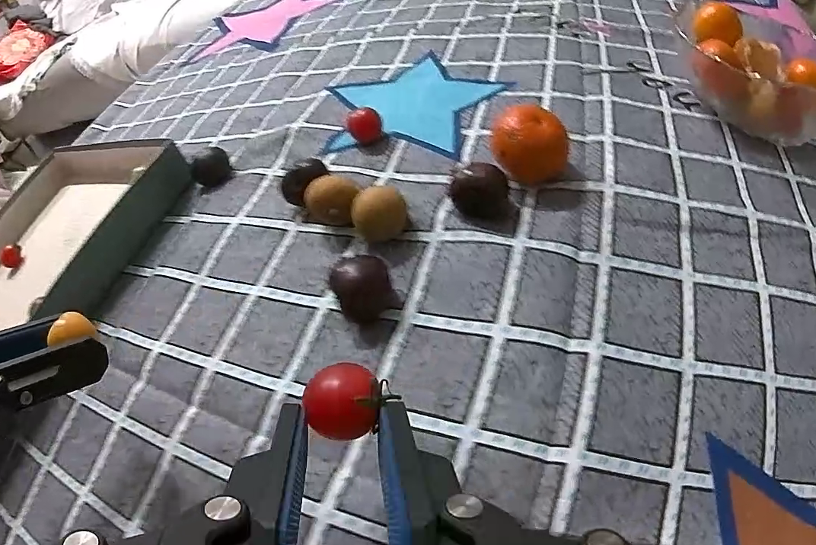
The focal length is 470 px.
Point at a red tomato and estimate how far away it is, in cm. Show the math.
Pixel: (340, 398)
Opposite edges: (339, 363), (339, 440)
Size in pixels = 440 − 363 = 77 px
Real size ≈ 2.1 cm
Distance from the camera = focal length × real size / size in pixels = 470 × 2.1 / 77 = 12.8 cm
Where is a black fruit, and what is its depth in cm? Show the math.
Pixel: (306, 171)
Opposite edges: (286, 201), (316, 159)
Size in pixels = √((316 − 286)² + (201 − 159)²) = 52 px
Real size ≈ 2.7 cm
Distance from the camera = focal length × real size / size in pixels = 470 × 2.7 / 52 = 24.4 cm
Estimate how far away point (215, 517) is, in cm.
7.0
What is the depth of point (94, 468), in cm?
19.6
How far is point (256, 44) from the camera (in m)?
0.443
